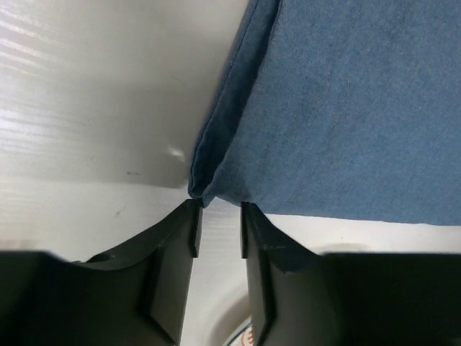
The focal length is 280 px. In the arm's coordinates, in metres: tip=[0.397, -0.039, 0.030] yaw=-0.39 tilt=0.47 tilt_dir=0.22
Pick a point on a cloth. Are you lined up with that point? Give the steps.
Cloth: at (333, 122)
Where the gripper would land: (212, 195)
Error right in the picture ≈ 0.073 m
Error up in the picture ≈ 0.033 m
Picture right, in the arm's axes = (cos(yaw), sin(yaw)) = (cos(-0.39), sin(-0.39)) = (0.925, -0.380)
Picture up, in the arm's axes = (-sin(yaw), cos(yaw)) = (0.380, 0.925)
Move = error right * picture right + error up * picture up = 0.073 * (0.925, -0.380) + 0.033 * (0.380, 0.925) = (0.080, 0.003) m
New position = tip + move = (0.397, -0.039) + (0.080, 0.003) = (0.477, -0.036) m
Distance to move = sqrt(0.080^2 + 0.003^2) = 0.080 m
Lined up (within 0.02 m)? 0.080 >= 0.02, so no
